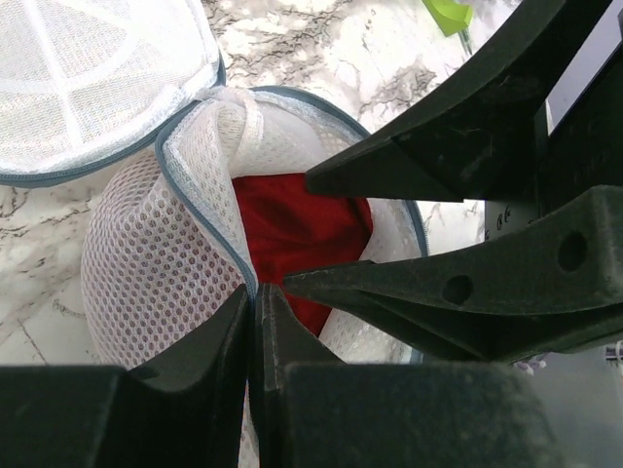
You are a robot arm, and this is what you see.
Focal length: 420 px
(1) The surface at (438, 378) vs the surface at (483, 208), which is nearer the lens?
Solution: surface at (438, 378)
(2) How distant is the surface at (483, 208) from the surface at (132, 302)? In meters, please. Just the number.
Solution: 0.418
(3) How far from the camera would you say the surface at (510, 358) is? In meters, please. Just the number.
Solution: 0.129
